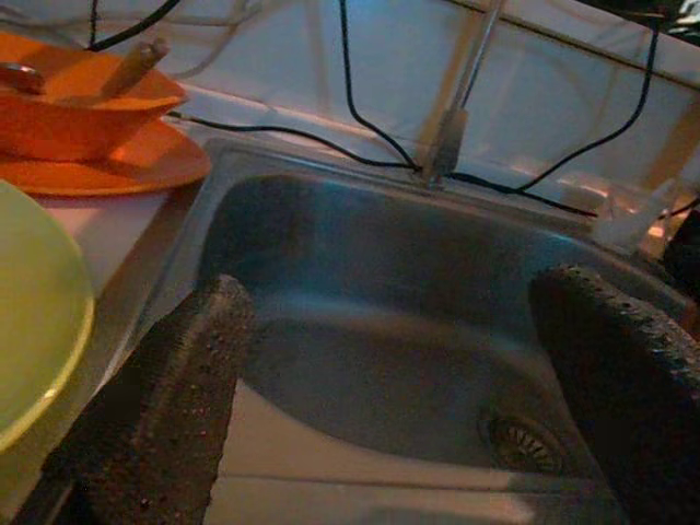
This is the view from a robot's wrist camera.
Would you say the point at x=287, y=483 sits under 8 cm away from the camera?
No.
